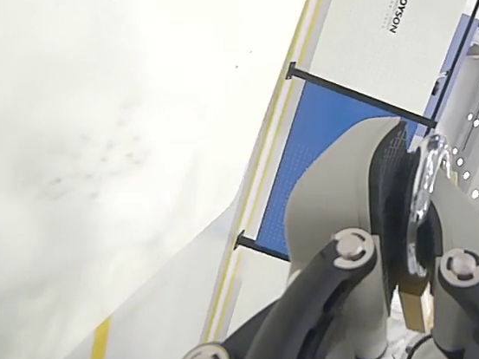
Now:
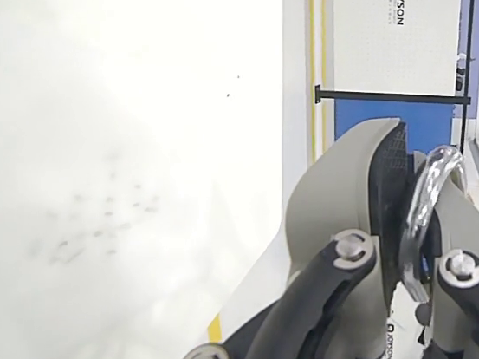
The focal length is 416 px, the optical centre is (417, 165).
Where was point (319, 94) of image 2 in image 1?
[292, 71]
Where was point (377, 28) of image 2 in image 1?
[369, 27]
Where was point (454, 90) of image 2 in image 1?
[423, 109]
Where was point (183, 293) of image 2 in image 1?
[135, 248]
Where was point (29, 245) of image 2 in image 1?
[29, 175]
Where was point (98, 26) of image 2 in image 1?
out of view
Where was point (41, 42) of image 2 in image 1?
out of view
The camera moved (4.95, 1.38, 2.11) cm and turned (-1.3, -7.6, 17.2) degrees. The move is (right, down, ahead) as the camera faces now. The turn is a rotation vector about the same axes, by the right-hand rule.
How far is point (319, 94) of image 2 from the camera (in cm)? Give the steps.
Match in image 1: (292, 71)
Lens distortion: small
Corrected for the turn = (292, 71) rotated by (1.3, 7.6, -17.2) degrees = (326, 97)
Disparity in x = 326 - 319 = 7 px, too small to triangulate
Estimated depth ~ 337.7 cm
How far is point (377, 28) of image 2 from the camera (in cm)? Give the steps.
Match in image 1: (369, 27)
Lens distortion: small
Corrected for the turn = (369, 27) rotated by (1.3, 7.6, -17.2) degrees = (384, 31)
Disparity in x = 384 - 377 = 7 px, too small to triangulate
Estimated depth ~ 318.9 cm
